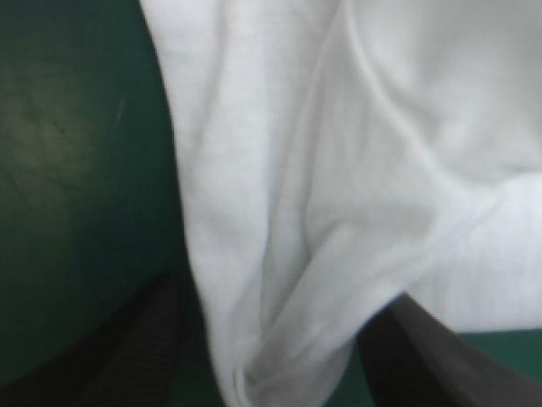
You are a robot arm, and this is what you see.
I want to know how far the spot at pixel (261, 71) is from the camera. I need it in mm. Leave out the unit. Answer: 110
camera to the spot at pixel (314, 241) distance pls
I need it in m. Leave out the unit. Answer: 0.117
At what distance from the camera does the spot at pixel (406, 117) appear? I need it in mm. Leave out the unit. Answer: 113
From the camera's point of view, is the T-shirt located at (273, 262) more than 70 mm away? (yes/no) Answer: yes
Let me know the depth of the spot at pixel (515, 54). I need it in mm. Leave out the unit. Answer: 111
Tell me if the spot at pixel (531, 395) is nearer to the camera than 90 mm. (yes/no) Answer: yes
